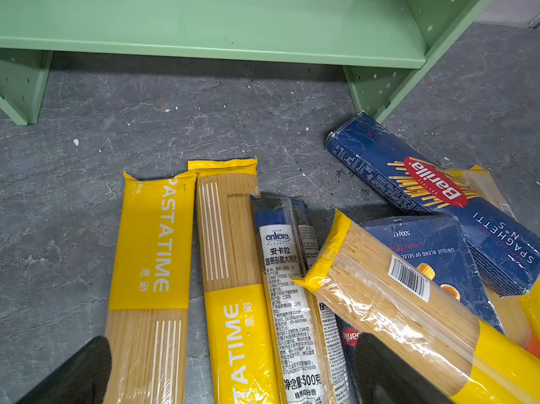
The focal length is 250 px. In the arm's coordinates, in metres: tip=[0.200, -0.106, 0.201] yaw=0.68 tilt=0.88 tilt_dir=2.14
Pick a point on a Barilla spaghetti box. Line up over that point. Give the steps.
Barilla spaghetti box: pixel (512, 255)
Spot straight below the gripper: (210, 335)
Gap right in the picture ≈ 0.324 m
Gap up in the picture ≈ 0.075 m
Picture right, in the arm's axes = (cos(yaw), sin(yaw)) = (cos(0.68), sin(0.68)) = (0.778, 0.629)
Picture up, in the arm's axes = (-sin(yaw), cos(yaw)) = (-0.629, 0.778)
Move = gap right * picture right + gap up * picture up = 0.324 * (0.778, 0.629) + 0.075 * (-0.629, 0.778) = (0.205, 0.262) m
Target = tip + move = (0.200, -0.106) + (0.205, 0.262) = (0.405, 0.156) m
Distance to move = sqrt(0.205^2 + 0.262^2) = 0.333 m
Lined up already (within 0.02 m)? 0.333 >= 0.02, so no
